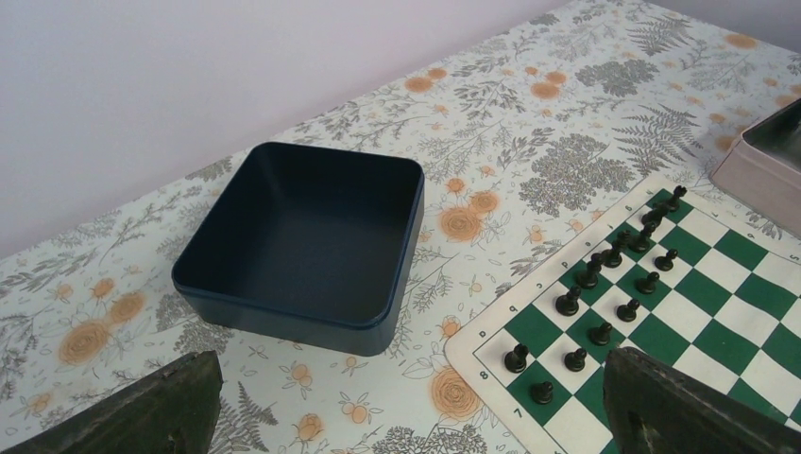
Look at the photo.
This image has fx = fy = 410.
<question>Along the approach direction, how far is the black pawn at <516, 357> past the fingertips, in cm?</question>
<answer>18.1 centimetres along the approach axis.</answer>
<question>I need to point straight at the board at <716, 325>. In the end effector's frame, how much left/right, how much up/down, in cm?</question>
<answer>The gripper should go 26.6 centimetres right and 15.4 centimetres down.</answer>
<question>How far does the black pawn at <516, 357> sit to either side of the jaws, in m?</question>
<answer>About 0.087 metres right, I think.</answer>
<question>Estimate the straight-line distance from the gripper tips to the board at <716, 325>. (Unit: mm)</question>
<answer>373 millimetres.</answer>
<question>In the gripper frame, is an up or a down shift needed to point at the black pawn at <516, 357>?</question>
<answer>You'd move down.</answer>
